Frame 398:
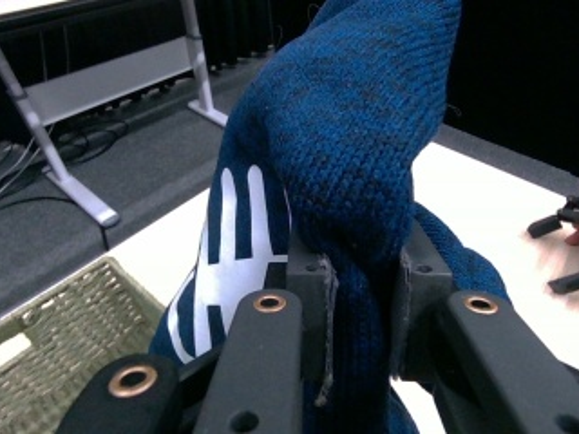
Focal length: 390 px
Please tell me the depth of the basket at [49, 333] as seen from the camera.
0.36 metres

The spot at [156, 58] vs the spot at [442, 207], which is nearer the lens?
the spot at [442, 207]

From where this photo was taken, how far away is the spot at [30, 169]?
1.81 metres

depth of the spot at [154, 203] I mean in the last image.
1.63 metres

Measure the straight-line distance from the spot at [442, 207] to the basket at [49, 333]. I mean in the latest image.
0.51 metres

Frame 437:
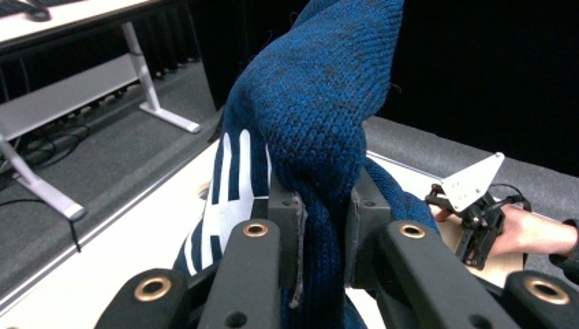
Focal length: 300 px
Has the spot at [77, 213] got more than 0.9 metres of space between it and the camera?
yes

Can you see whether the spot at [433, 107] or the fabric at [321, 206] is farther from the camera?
the spot at [433, 107]

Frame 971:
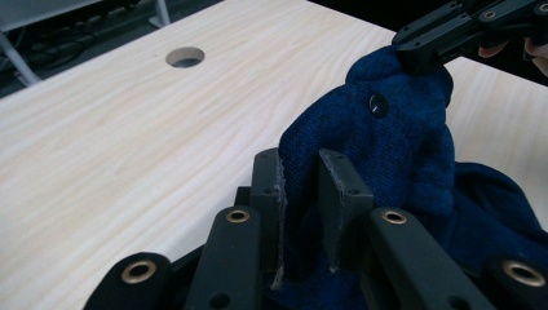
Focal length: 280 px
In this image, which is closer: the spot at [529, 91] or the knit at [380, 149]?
the knit at [380, 149]

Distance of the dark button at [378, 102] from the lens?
0.13 metres

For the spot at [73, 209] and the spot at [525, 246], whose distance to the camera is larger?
the spot at [73, 209]

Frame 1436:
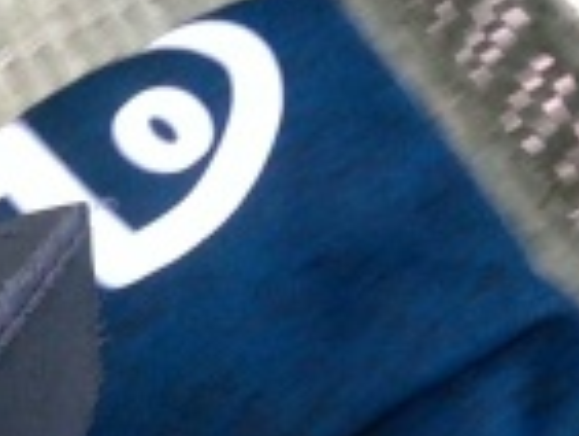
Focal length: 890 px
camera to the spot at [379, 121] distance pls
0.25 metres

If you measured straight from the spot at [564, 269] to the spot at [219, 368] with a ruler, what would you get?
0.10 metres

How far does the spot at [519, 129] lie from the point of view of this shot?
0.25 metres

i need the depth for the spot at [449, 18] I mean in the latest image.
0.26 metres

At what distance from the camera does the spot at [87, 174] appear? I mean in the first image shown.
1.78 metres

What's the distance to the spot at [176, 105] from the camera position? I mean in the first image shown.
2.20 metres

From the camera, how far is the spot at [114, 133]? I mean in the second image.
1.80 metres

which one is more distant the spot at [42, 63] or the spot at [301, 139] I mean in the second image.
the spot at [42, 63]

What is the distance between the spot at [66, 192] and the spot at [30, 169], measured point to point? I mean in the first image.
0.30 metres

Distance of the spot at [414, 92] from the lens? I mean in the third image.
0.16 metres

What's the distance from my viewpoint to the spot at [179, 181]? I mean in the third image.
0.24 metres

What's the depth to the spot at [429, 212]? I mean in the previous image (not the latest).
0.13 metres

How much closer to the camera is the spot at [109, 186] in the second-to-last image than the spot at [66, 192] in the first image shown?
1.43 metres

